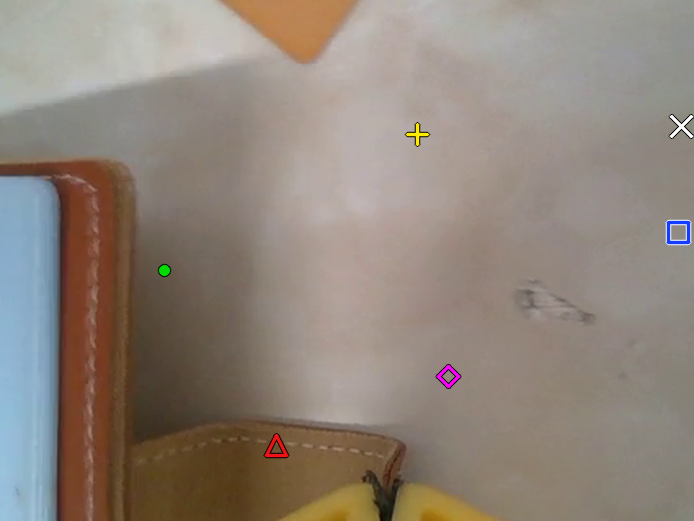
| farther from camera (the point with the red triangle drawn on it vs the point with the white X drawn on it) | the point with the red triangle drawn on it |
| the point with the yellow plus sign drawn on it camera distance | 98 millimetres |
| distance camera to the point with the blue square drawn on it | 89 millimetres |
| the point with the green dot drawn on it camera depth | 114 millimetres |
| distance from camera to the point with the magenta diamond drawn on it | 101 millimetres |
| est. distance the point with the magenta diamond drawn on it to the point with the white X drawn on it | 50 millimetres |
